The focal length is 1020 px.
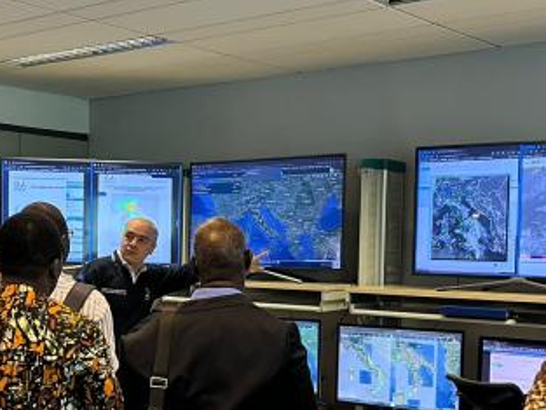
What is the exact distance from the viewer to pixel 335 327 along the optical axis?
4617 mm

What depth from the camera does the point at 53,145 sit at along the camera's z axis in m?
7.25

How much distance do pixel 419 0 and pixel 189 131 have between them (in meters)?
2.57

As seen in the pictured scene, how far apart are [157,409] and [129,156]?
4.93 metres

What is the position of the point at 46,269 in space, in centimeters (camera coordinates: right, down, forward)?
(-50, 14, 222)

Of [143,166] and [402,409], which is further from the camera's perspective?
[143,166]

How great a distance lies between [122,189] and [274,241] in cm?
106

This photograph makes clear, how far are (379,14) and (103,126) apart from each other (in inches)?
124

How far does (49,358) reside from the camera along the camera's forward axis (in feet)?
6.94

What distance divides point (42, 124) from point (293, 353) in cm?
507

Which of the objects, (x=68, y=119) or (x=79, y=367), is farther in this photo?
(x=68, y=119)

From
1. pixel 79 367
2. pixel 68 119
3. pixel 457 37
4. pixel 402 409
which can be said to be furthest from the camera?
pixel 68 119

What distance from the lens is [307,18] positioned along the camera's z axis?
479cm

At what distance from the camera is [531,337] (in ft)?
13.3

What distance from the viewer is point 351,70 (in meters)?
6.01

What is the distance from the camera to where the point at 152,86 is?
6.82 metres

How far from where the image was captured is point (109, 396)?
2.16 m

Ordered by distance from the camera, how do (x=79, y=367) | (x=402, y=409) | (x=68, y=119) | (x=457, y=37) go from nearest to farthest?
(x=79, y=367) < (x=402, y=409) < (x=457, y=37) < (x=68, y=119)

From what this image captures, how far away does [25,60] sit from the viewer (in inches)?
234

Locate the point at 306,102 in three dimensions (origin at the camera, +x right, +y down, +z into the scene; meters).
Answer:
(0.19, -0.61, 6.22)

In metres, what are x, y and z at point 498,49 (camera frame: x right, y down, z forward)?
(1.16, -0.80, 5.47)

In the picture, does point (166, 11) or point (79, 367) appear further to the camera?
point (166, 11)

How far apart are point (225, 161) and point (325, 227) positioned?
85 cm
